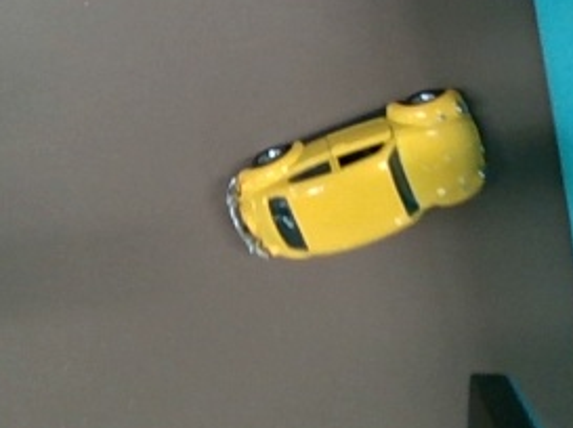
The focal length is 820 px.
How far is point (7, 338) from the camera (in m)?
0.371
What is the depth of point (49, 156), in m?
0.347
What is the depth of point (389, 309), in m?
0.375
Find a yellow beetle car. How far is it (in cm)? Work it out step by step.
Location: (330, 194)
Endpoints: (338, 129), (378, 237)
Apparent size = √((378 - 338)² + (237 - 129)²) = 115 px
Actual size ≈ 4.7 cm
Distance from the camera = focal length · actual size / apparent size = 820 · 4.7 / 115 = 33.5 cm
